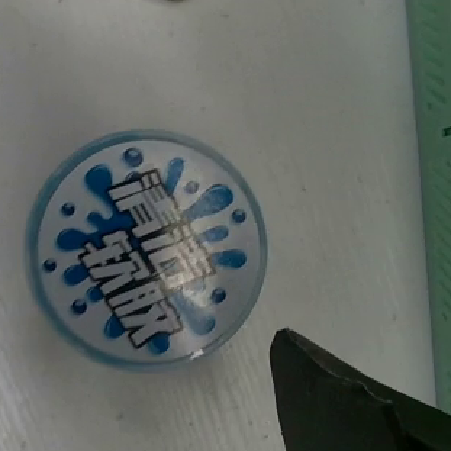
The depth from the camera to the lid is 147 mm.
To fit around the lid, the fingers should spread 62 mm.
